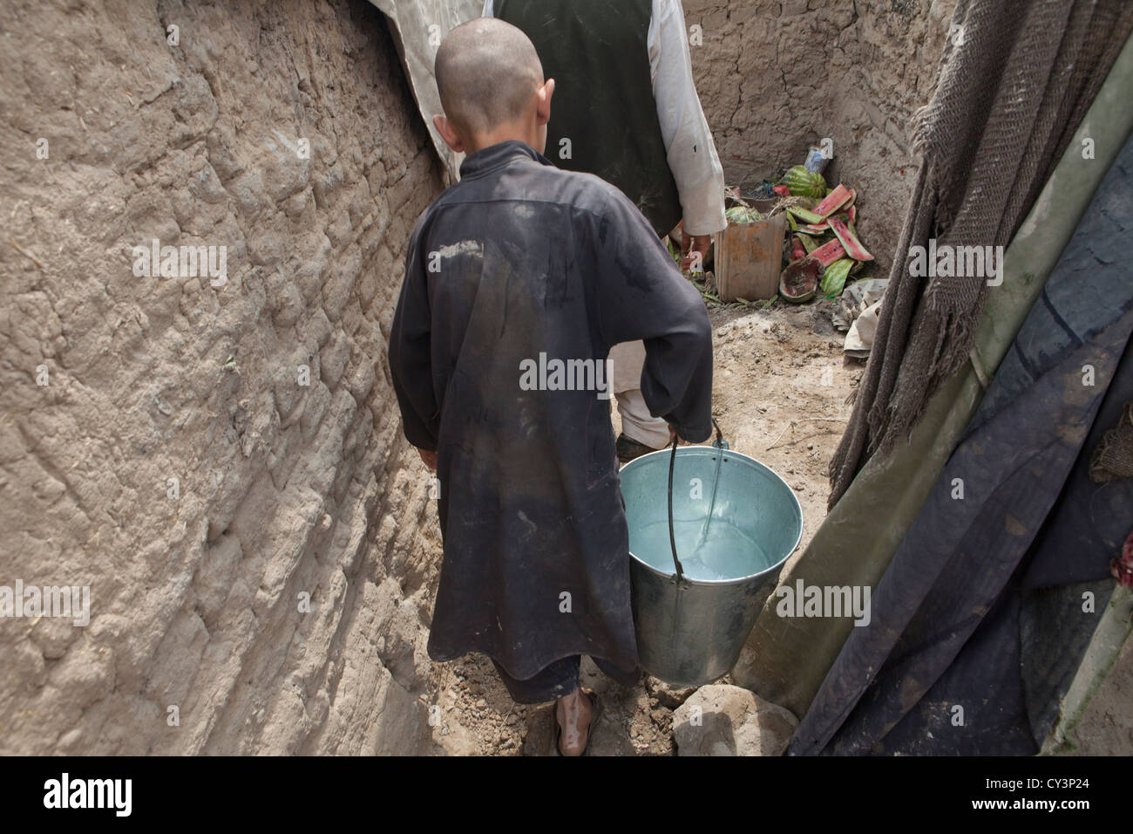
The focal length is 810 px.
Of the metal bucket and the boy, the lower depth value goes to the boy.
Side to side, the width of the metal bucket is about 1 foot.
When the boy is compared to the stone @ [731, 724], the one with the greater longest dimension is the boy.
